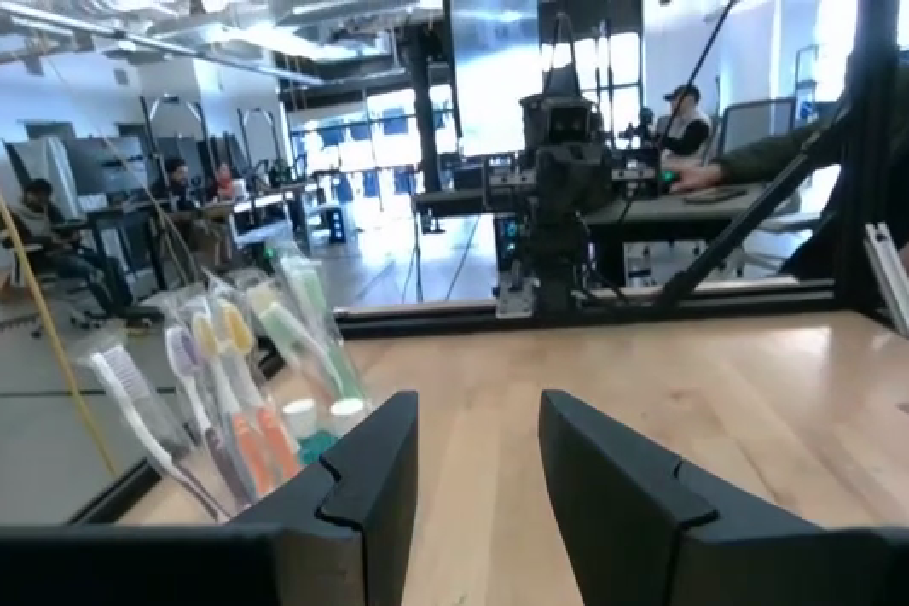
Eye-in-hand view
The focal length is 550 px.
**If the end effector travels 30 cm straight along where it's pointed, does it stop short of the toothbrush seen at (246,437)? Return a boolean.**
False

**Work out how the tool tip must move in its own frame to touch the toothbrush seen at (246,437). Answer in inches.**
4.4 in to the left, then 4.7 in down, then 6.9 in forward

